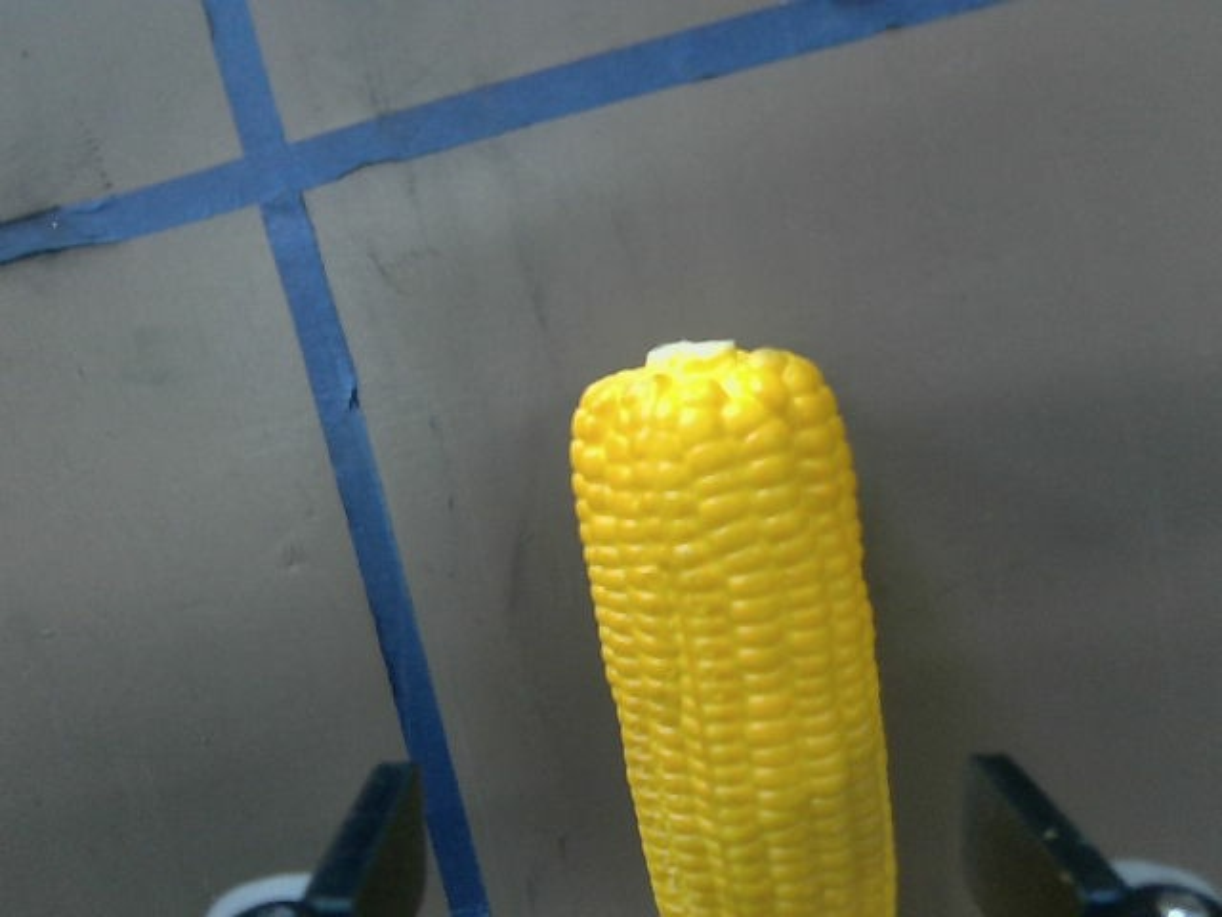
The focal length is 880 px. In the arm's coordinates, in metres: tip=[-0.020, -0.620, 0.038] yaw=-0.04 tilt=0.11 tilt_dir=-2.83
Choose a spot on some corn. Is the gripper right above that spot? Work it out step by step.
Corn: at (715, 486)
Where the gripper would land: (684, 778)
Offset right in the picture ≈ 0.006 m
Offset up in the picture ≈ 0.055 m
Picture right, in the arm's axes = (cos(yaw), sin(yaw)) = (cos(-0.04), sin(-0.04)) = (0.999, -0.040)
Picture up, in the arm's axes = (-sin(yaw), cos(yaw)) = (0.040, 0.999)
Move = offset right * picture right + offset up * picture up = 0.006 * (0.999, -0.040) + 0.055 * (0.040, 0.999) = (0.008, 0.055) m
New position = tip + move = (-0.020, -0.620) + (0.008, 0.055) = (-0.012, -0.565) m
Distance to move = sqrt(0.008^2 + 0.055^2) = 0.056 m
Lined up (within 0.02 m)? 0.056 >= 0.02, so no
